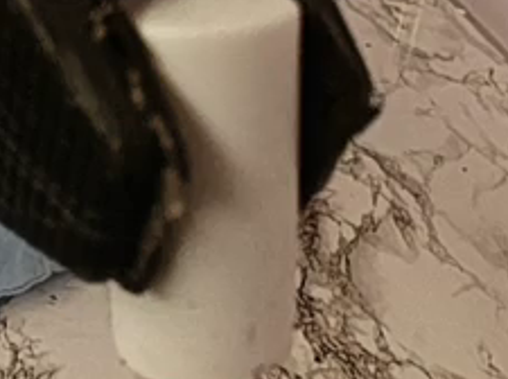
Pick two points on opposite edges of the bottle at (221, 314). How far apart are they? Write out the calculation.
Actual span ~ 1.4 cm
Edge pixels: (114, 314), (292, 314)
Apparent span = 292 - 114 = 178 px
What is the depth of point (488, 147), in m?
0.622
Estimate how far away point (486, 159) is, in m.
0.609
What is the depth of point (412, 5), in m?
0.797
